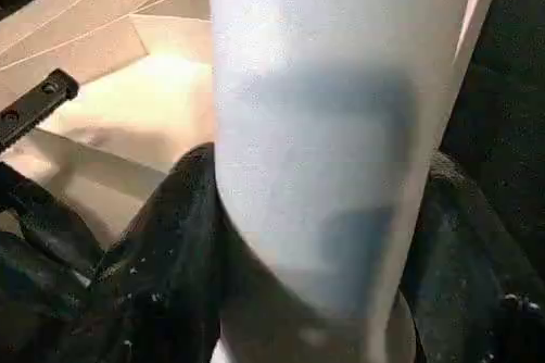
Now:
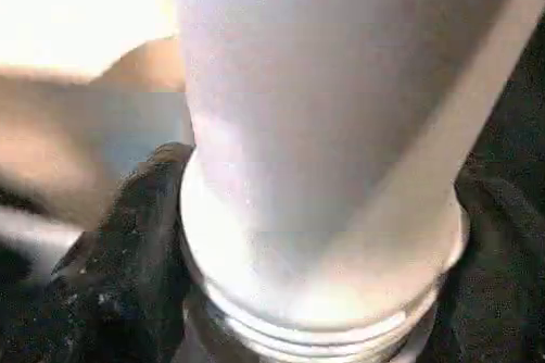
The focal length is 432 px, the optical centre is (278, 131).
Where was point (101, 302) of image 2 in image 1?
on the gripper
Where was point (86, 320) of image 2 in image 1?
on the gripper
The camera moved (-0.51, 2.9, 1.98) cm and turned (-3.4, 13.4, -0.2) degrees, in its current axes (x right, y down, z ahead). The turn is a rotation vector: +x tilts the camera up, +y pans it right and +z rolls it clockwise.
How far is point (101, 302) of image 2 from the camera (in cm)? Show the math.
Match in image 1: it moves with the camera, so can't triangulate
Depth by eye: about 5.8 cm
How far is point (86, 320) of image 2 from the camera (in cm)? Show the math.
Match in image 1: it moves with the camera, so can't triangulate
Depth by eye: about 5.6 cm
